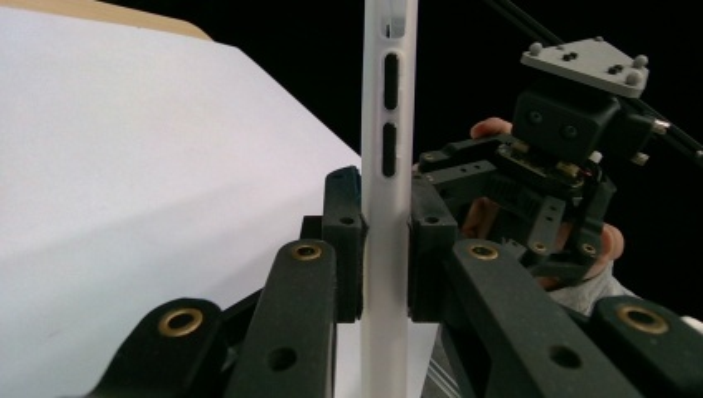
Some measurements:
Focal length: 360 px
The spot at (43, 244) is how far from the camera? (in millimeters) Maybe 201 millimeters.
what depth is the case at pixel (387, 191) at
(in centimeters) It's 8.5 centimeters away.
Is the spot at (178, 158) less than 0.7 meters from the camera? yes
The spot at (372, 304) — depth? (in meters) Roughly 0.091 meters from the viewpoint.
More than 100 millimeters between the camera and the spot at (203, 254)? yes
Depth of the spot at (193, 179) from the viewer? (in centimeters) The spot at (193, 179) sits about 31.3 centimeters away.
